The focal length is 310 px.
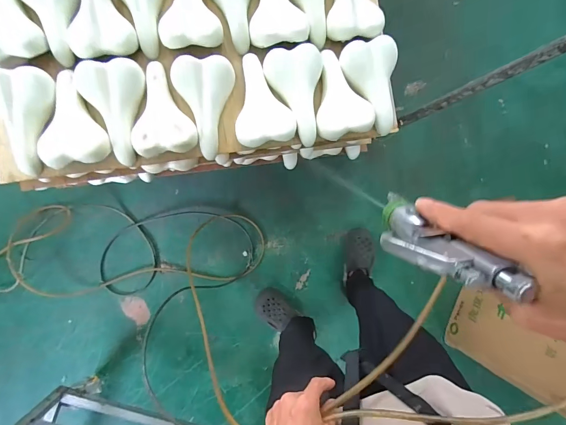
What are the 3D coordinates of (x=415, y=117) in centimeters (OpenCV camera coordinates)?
(43.3, -31.1, 102.8)

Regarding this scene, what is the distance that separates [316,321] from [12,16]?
135.2cm

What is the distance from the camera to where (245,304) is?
4.237ft

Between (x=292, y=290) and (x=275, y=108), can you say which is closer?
(x=275, y=108)

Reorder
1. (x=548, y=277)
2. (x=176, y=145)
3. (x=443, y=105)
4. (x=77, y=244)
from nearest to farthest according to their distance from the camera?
1. (x=548, y=277)
2. (x=176, y=145)
3. (x=443, y=105)
4. (x=77, y=244)

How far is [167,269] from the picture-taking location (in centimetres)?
125.2

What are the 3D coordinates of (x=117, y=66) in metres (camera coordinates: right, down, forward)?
(-0.431, -0.379, 0.818)

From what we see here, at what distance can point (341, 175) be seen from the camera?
1.38 m

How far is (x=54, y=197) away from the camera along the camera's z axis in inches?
45.88

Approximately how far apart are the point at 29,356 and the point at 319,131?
1365 millimetres

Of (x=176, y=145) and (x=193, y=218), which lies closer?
(x=176, y=145)

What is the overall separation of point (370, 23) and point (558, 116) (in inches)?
47.49

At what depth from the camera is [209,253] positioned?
126.7 centimetres

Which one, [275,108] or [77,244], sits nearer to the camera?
[275,108]

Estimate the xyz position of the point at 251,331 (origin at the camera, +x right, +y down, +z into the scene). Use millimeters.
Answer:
(-130, 491, 1298)

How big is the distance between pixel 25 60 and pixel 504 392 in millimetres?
1800

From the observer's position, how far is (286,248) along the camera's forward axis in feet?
4.29

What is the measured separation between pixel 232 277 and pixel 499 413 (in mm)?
984

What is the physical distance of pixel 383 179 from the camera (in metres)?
1.39

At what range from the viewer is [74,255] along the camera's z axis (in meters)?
1.22

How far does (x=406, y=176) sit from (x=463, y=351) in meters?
0.73

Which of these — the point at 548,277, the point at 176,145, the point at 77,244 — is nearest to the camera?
the point at 548,277

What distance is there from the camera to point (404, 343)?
521mm
